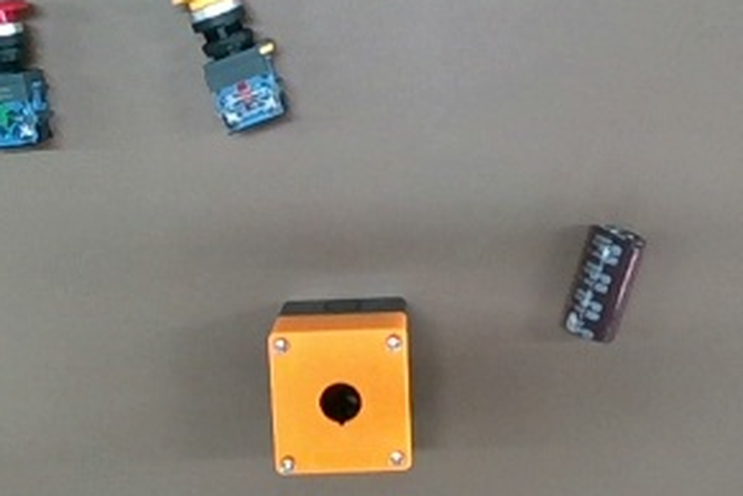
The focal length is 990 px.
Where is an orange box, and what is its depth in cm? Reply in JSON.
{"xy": [340, 351], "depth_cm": 51.3}
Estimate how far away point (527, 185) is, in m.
0.564
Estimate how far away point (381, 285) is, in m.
0.570
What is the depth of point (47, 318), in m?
0.569
